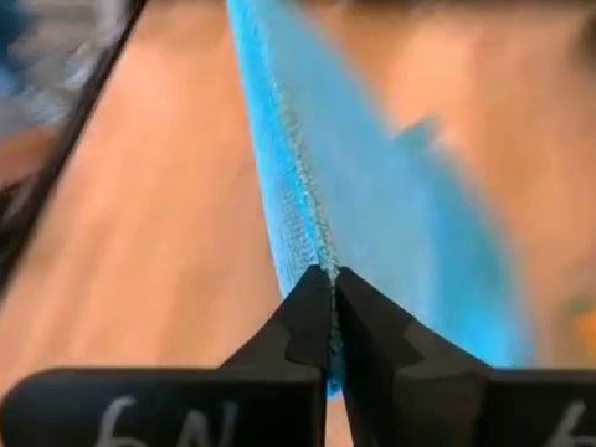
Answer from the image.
Distance between the surface at [165, 78] and the surface at [452, 359] please
Use mm.
~542 mm
Find the distance between the surface at [66, 152] and the camera. Use mm.
~490 mm
The surface at [153, 186] is how far from the camera? Use mm.
~454 mm
I want the one farther from the camera, the surface at [165, 78] or the surface at [452, 359].
The surface at [165, 78]
I need to know if the surface at [371, 296] is closer than 150 mm to the camera. Reply YES or NO.
YES
depth from camera for the surface at [383, 359]
Use mm.
~66 mm
How far is the surface at [371, 296] located from the surface at [383, 359]? Use mm.
~21 mm
